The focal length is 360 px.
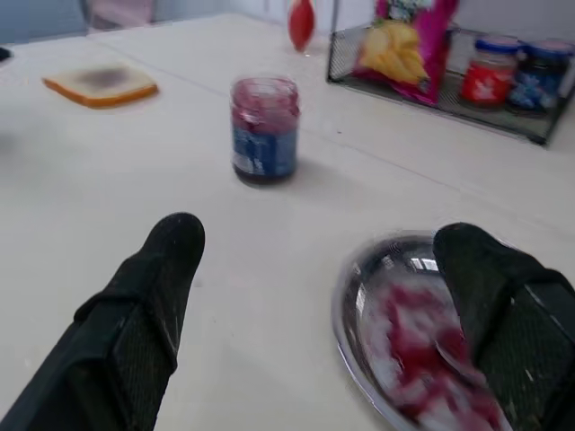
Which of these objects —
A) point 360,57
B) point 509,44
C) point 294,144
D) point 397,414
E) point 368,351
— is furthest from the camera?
point 360,57

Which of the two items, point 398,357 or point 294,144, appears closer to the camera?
point 398,357

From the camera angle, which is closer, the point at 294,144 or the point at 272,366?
the point at 272,366

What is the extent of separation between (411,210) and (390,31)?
0.935 ft

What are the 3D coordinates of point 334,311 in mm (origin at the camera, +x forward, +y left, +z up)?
(209, -30, -56)

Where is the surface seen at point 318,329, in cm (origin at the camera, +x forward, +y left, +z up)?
(19.9, -2.0, -6.3)

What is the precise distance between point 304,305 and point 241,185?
13.5 centimetres

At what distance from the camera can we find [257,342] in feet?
0.628

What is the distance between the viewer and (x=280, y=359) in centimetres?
18.4

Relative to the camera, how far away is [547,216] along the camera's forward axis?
0.296 meters

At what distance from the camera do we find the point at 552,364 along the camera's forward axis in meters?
0.060

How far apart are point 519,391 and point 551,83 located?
50.1cm

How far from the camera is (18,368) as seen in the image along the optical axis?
0.562 feet

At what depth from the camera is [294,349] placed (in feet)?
0.619

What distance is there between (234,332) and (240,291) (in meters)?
0.029

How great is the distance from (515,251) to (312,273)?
0.159 meters

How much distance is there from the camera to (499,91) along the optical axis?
17.81 inches

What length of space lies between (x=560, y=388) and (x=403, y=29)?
47.5cm

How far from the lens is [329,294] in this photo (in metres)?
0.218

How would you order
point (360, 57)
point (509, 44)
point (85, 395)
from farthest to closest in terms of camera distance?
point (360, 57)
point (509, 44)
point (85, 395)

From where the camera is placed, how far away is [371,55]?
19.22 inches

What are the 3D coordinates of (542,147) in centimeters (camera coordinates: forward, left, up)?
(39.7, -29.3, 7.8)

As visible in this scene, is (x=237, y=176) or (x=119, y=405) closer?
(x=119, y=405)
